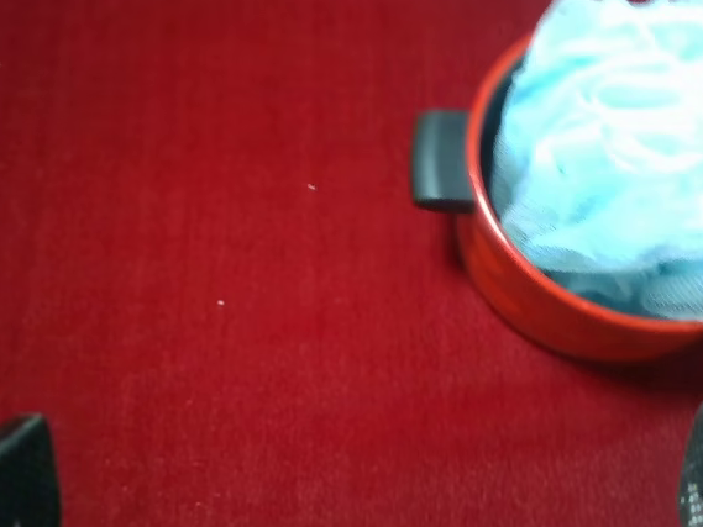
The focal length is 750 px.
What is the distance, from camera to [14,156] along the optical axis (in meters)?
0.386

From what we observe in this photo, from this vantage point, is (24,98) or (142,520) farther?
(24,98)

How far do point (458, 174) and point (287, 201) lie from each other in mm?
101

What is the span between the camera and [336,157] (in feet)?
1.278

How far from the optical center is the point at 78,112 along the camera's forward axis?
395 millimetres

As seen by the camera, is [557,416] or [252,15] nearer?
[557,416]

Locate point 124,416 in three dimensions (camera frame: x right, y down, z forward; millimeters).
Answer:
(-103, 70, 341)

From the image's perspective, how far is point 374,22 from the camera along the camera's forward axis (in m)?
0.419

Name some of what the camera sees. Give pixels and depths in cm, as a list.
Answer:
- pouf (624, 136): 27.2 cm
- pot (535, 302): 31.3 cm

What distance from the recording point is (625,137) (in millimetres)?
272

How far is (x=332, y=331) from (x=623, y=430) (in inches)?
5.45

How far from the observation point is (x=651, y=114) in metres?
0.270

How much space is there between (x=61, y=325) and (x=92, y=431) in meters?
0.054

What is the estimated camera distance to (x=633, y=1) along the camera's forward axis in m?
0.426

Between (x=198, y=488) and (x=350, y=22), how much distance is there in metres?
0.257

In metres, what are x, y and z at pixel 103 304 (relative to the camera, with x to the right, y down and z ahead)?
(-0.119, 0.020, 0.359)

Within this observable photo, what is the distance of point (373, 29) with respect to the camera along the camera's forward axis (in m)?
0.417

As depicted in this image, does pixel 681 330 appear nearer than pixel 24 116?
Yes
